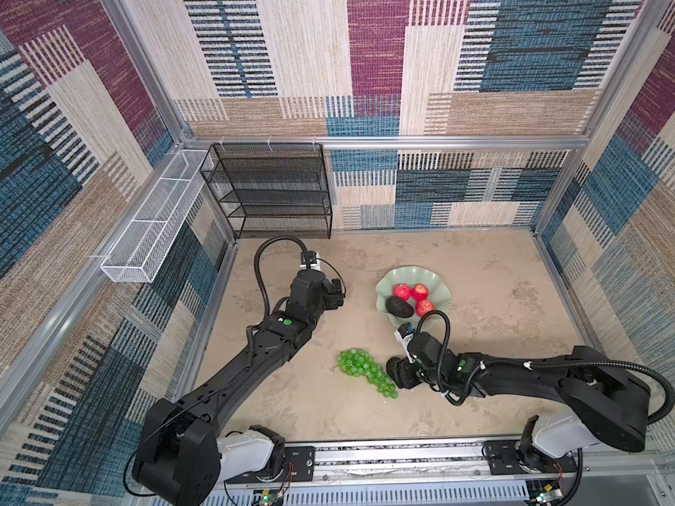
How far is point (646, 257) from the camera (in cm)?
77.4
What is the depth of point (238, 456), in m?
0.539
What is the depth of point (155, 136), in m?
0.858
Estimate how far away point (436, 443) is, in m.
0.782
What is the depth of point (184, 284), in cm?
96.4
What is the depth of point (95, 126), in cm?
66.4
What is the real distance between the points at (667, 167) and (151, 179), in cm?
122.9
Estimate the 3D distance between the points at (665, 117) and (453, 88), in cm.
48.5
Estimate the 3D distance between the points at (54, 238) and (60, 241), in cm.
1.3
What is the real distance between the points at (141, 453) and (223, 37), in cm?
85.3
